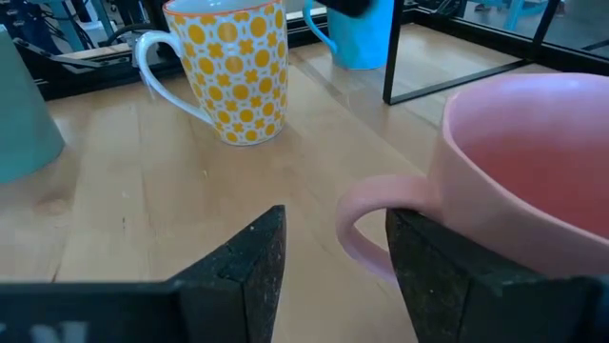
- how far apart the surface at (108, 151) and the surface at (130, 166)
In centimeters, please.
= 4.0
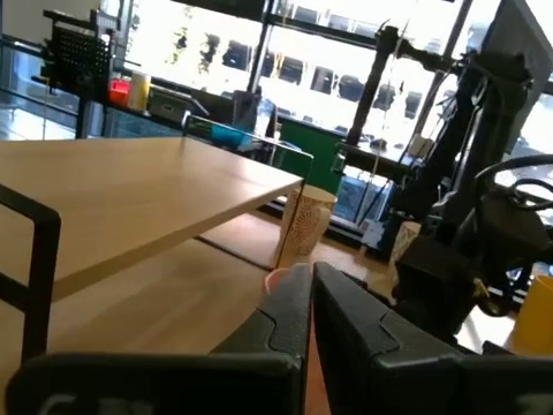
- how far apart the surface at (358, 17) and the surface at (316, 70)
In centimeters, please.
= 48.2
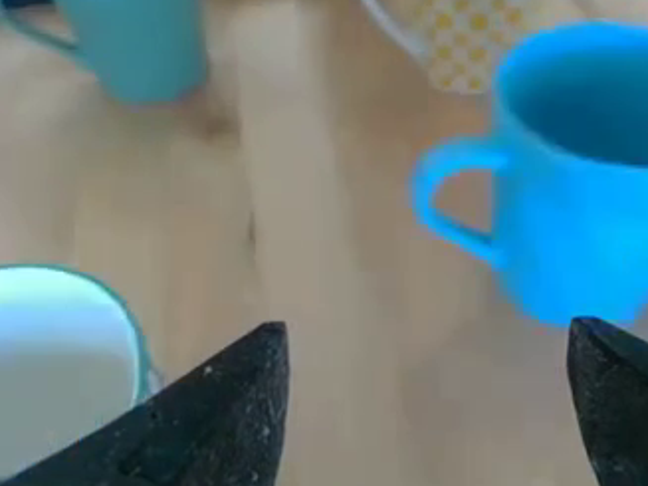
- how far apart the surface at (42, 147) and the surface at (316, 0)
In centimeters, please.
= 21.8
